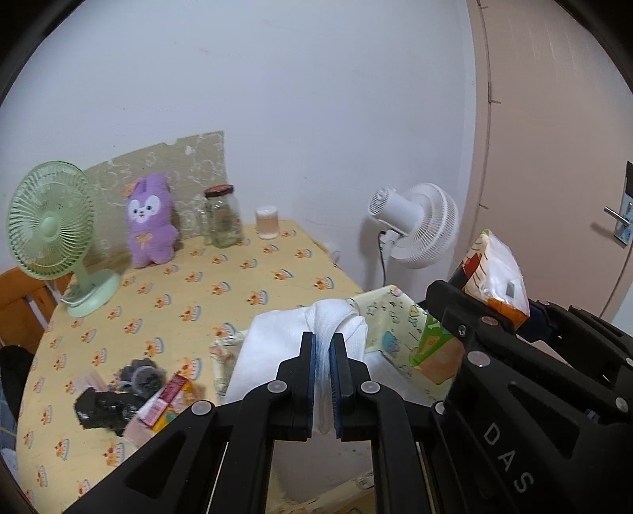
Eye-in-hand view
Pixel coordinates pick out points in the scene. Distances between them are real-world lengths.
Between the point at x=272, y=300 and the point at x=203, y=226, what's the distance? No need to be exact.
38 cm.
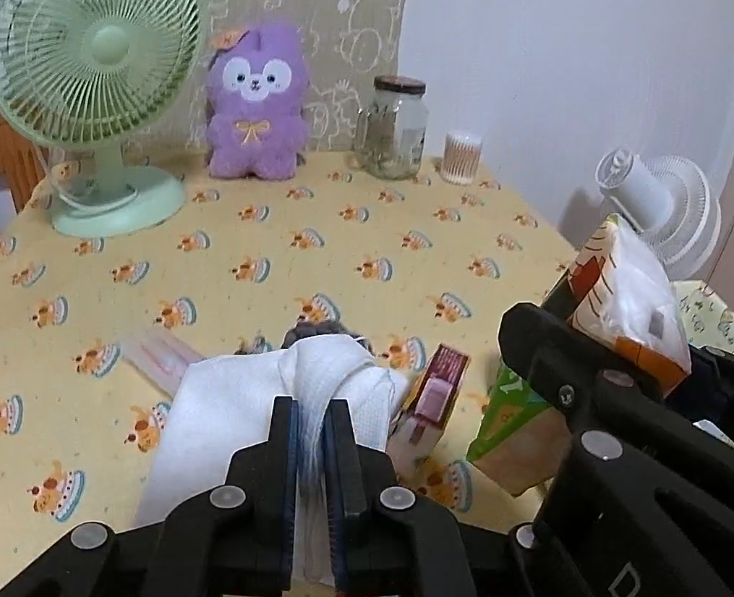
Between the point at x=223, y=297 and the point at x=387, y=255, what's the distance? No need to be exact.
17 cm.
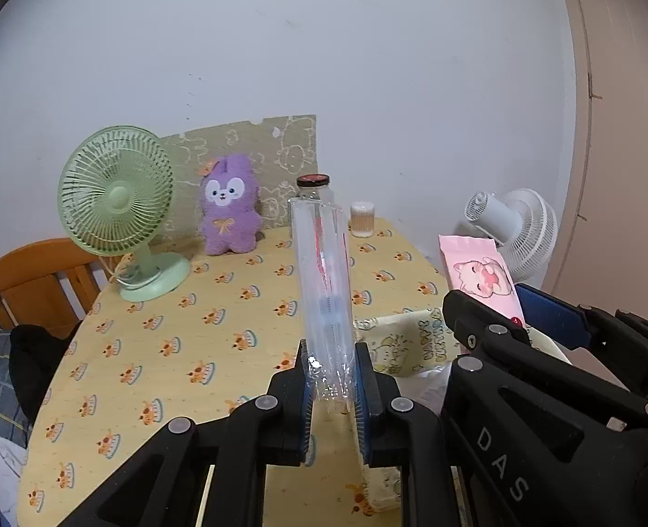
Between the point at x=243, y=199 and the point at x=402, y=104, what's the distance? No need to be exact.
47 cm.
